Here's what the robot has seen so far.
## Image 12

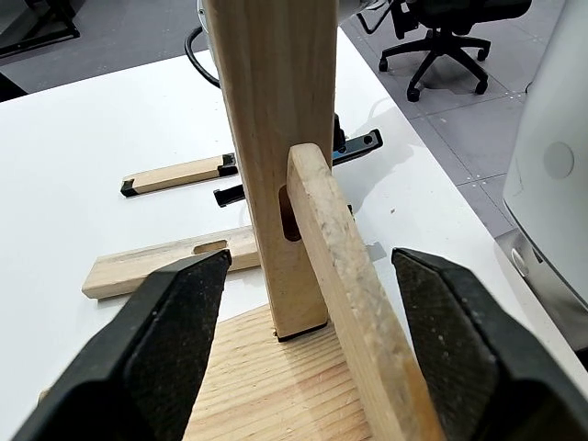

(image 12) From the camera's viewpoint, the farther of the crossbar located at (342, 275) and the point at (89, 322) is the point at (89, 322).
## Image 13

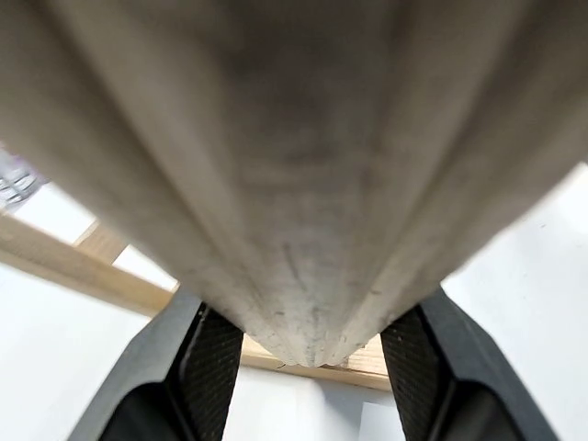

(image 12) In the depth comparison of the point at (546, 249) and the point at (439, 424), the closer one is the point at (439, 424).
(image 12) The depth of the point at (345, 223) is 3.3in.
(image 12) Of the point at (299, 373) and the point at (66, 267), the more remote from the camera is the point at (66, 267).
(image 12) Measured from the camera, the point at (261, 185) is 4.3in away.
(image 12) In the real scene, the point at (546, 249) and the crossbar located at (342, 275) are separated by 7.5in, point to point.
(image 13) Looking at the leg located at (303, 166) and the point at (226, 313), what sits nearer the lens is the leg located at (303, 166).
